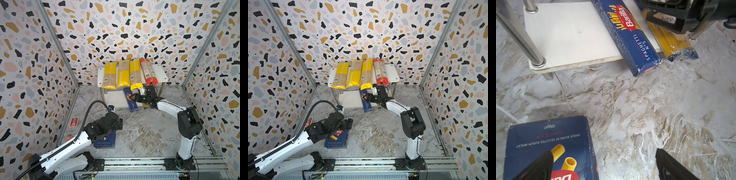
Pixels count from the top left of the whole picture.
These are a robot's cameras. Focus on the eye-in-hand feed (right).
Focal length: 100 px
gripper translation to the ankara bag at x=669, y=41: Right 7 inches, up 3 inches, forward 10 inches.
